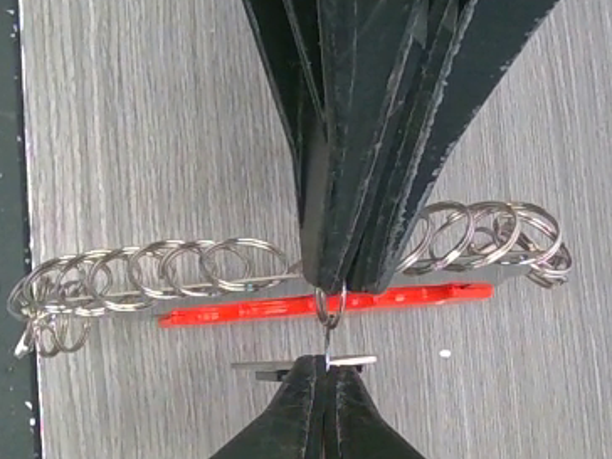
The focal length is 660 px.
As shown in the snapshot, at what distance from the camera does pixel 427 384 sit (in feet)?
1.049

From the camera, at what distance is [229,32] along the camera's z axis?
321mm

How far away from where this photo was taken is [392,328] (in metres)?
0.319

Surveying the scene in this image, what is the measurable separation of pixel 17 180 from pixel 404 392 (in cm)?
19.9

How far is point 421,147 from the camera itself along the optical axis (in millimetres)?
113

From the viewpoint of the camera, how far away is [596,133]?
0.370 m

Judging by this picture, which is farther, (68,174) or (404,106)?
(68,174)

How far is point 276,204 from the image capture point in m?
0.313

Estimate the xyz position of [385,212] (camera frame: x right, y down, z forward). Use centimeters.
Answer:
(1.5, -0.3, 12.3)

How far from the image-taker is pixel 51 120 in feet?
0.961

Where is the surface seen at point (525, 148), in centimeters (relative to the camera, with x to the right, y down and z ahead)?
(11.8, -4.3, 35.6)

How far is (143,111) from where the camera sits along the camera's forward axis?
304mm

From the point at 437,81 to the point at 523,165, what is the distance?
0.267 metres

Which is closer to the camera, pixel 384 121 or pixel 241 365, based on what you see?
pixel 384 121

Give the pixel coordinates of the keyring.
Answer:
[333, 318]

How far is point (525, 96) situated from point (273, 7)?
25.6 cm

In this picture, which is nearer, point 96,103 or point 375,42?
point 375,42

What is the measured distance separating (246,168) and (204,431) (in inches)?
4.77
